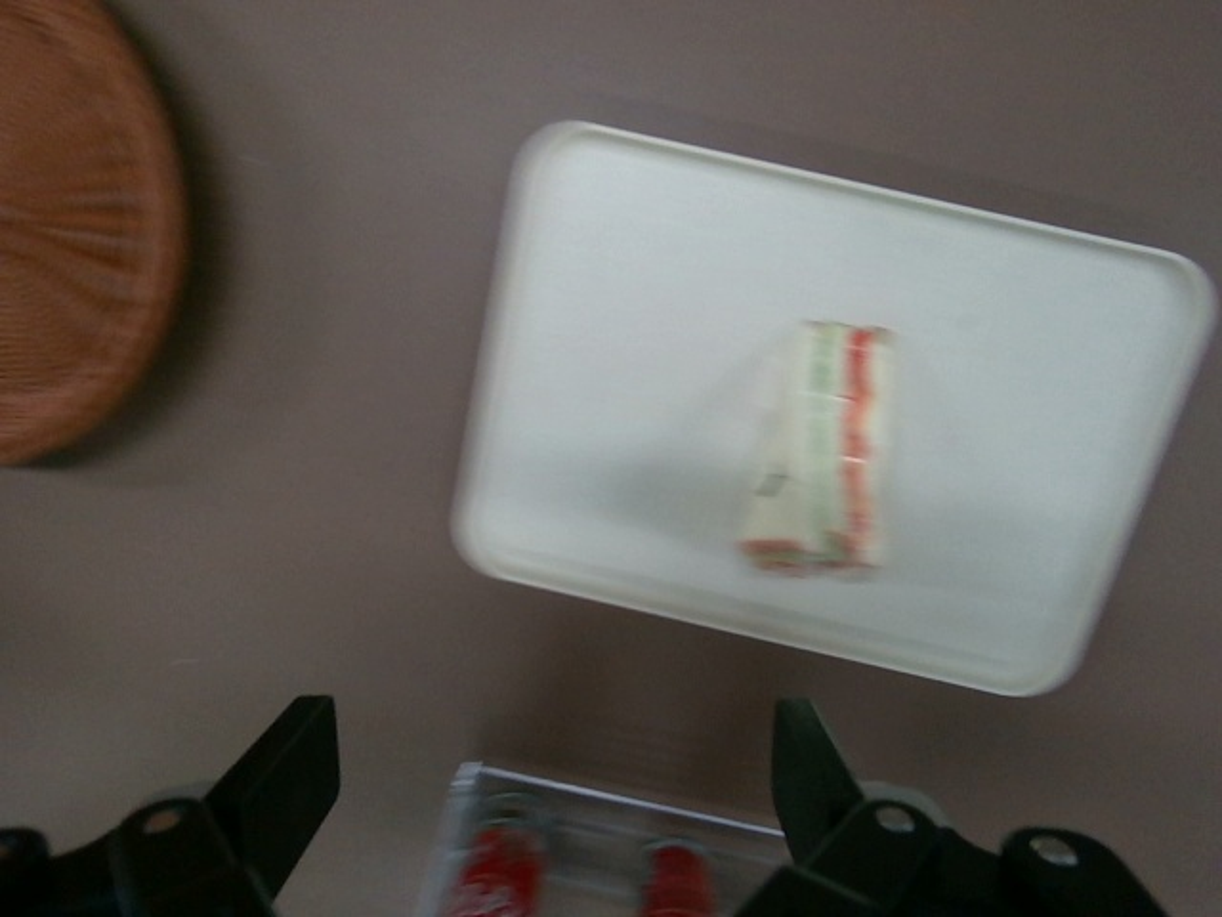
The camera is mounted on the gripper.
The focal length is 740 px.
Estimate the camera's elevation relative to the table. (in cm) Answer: 42.8 centimeters
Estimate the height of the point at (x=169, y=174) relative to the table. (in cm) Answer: 4.7 centimeters
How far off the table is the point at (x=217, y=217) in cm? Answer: 0.0 centimeters
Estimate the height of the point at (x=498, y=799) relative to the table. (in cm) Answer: 1.6 centimeters
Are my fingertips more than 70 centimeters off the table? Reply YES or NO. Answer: NO
